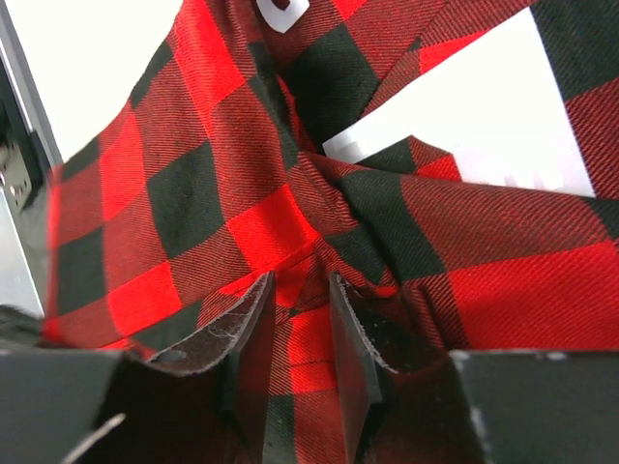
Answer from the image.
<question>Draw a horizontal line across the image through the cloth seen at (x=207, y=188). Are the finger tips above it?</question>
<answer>no</answer>
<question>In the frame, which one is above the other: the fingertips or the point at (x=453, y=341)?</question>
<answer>the fingertips</answer>
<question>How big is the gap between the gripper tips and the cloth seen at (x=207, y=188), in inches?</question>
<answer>2.3 in</answer>
